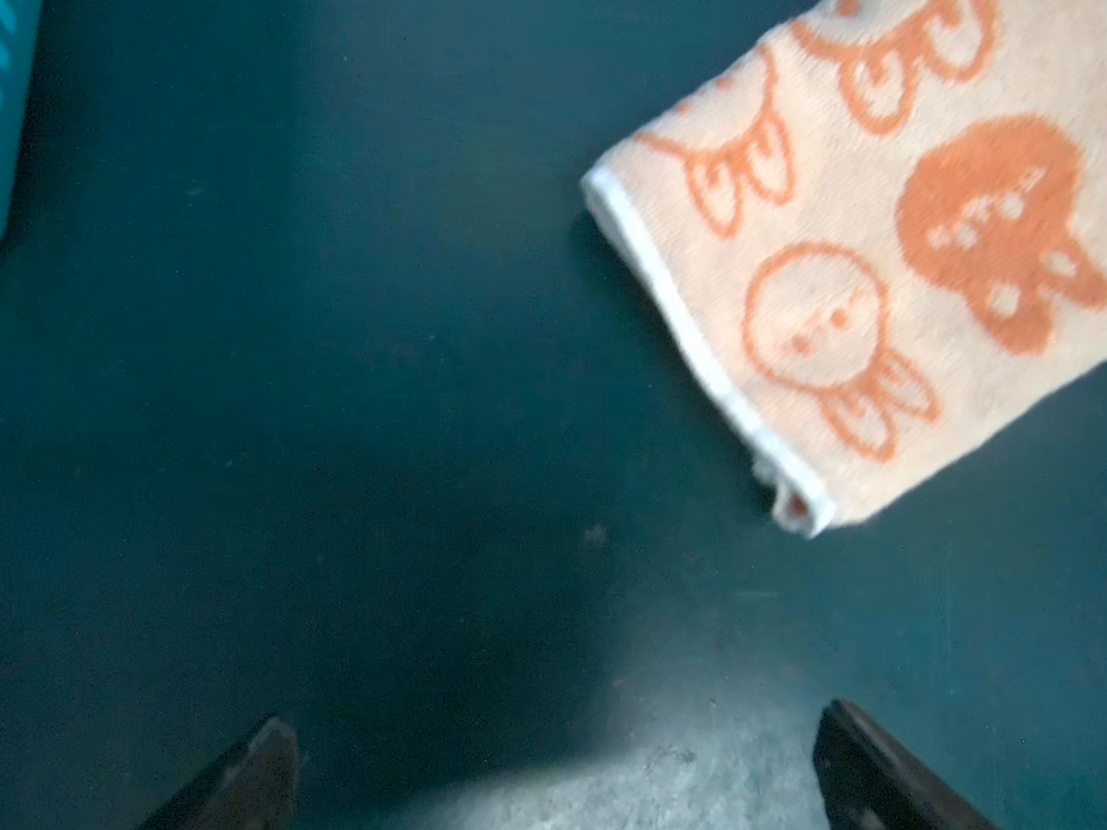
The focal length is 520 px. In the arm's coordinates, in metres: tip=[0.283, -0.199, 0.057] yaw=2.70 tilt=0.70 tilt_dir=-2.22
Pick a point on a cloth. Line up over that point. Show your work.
Cloth: pixel (980, 180)
Going straight down, the gripper lands at: (518, 672)
Error right in the image ≈ 0.137 m
Error up in the image ≈ 0.131 m
Image right, in the arm's axes = (cos(yaw), sin(yaw)) = (cos(2.70), sin(2.70)) = (-0.904, 0.427)
Image up, in the arm's axes = (-sin(yaw), cos(yaw)) = (-0.427, -0.904)
Move = error right * image right + error up * image up = 0.137 * (-0.904, 0.427) + 0.131 * (-0.427, -0.904) = (-0.180, -0.060) m
Goal = tip + move = (0.283, -0.199) + (-0.180, -0.060) = (0.103, -0.259) m
Length of the move = sqrt((-0.180)^2 + (-0.060)^2) = 0.190 m
Lined up already (within 0.02 m)? 0.190 >= 0.02, so no
